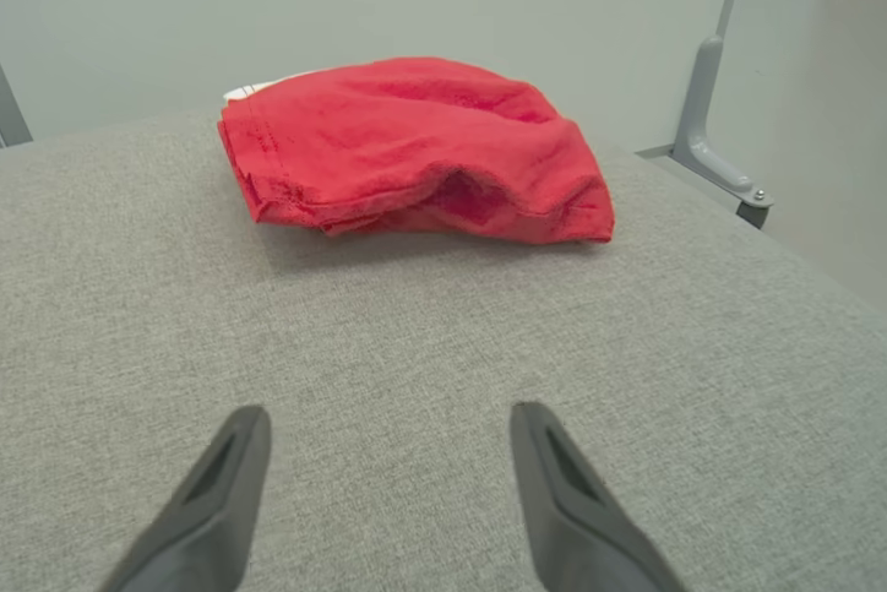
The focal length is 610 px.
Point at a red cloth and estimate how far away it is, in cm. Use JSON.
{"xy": [419, 145], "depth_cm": 24.3}
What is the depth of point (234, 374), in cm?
21.9
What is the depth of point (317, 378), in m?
0.22
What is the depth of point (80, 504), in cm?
18.6
